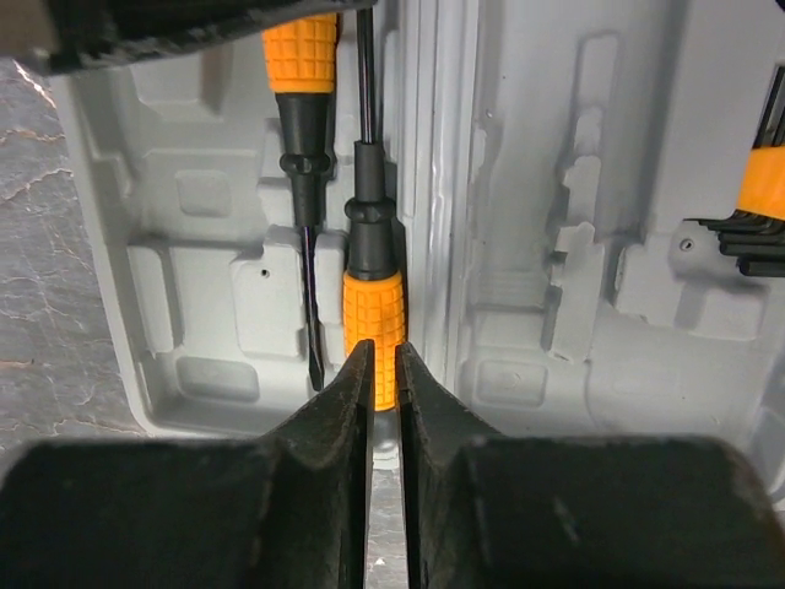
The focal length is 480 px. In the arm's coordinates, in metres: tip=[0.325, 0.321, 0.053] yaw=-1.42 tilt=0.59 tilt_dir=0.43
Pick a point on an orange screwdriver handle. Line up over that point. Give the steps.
Orange screwdriver handle: pixel (301, 46)
Going straight down, the gripper lands at: (391, 334)
Error right in the image ≈ -0.025 m
Error up in the image ≈ 0.088 m
Image right, in the arm's axes = (cos(yaw), sin(yaw)) = (cos(-1.42), sin(-1.42)) = (0.150, -0.989)
Image up, in the arm's axes = (-sin(yaw), cos(yaw)) = (0.989, 0.150)
Move = error right × image right + error up × image up = -0.025 × (0.150, -0.989) + 0.088 × (0.989, 0.150) = (0.083, 0.038) m
Goal = tip + move = (0.325, 0.321) + (0.083, 0.038) = (0.408, 0.359) m
Length of the move = √(0.083² + 0.038²) = 0.091 m
Lined up before the move (within 0.02 m)? 0.091 ≥ 0.02, so no
